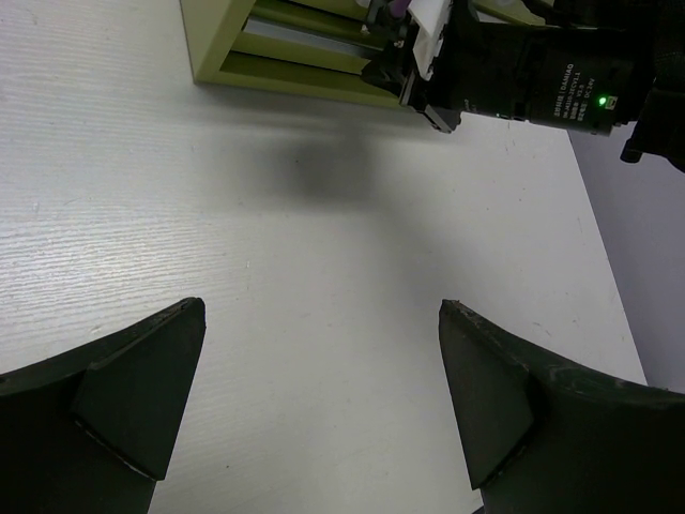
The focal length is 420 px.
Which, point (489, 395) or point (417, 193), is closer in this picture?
point (489, 395)

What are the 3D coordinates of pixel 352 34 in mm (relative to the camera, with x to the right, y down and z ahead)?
(14, -179, 331)

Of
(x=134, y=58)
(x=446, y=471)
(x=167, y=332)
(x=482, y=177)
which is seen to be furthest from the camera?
(x=482, y=177)

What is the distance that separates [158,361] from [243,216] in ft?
0.741

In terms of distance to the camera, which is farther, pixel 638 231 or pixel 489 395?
pixel 638 231

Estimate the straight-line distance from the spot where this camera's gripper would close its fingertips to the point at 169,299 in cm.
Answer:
17.3

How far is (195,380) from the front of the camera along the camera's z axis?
282mm

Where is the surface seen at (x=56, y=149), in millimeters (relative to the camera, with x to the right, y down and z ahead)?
(-180, -72, 269)

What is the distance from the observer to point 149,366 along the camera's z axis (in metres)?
0.107

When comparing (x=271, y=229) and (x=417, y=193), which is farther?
(x=417, y=193)

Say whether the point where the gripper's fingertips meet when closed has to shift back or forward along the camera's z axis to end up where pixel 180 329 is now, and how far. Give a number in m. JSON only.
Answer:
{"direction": "back", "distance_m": 0.022}

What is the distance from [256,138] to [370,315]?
18.0cm

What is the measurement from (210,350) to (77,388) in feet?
0.723

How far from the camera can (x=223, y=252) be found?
1.029ft

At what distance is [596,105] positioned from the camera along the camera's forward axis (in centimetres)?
23.3

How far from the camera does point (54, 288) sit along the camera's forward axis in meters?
0.251

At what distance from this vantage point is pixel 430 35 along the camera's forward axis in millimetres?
225

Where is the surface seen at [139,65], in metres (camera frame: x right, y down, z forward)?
(-0.146, -0.146, 0.311)

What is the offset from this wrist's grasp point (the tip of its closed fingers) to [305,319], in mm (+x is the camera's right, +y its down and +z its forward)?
(-18, 30, 187)

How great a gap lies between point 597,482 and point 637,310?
2.414 feet

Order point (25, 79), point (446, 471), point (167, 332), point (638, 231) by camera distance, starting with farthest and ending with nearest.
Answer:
1. point (638, 231)
2. point (446, 471)
3. point (25, 79)
4. point (167, 332)

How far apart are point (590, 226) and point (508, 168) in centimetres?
19.4

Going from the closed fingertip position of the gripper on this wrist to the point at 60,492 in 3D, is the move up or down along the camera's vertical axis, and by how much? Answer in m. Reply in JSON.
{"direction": "down", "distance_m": 0.025}

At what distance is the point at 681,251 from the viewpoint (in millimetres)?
601

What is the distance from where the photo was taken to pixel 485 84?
0.855ft

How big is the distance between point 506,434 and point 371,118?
0.389 meters

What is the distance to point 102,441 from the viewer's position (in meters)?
0.087
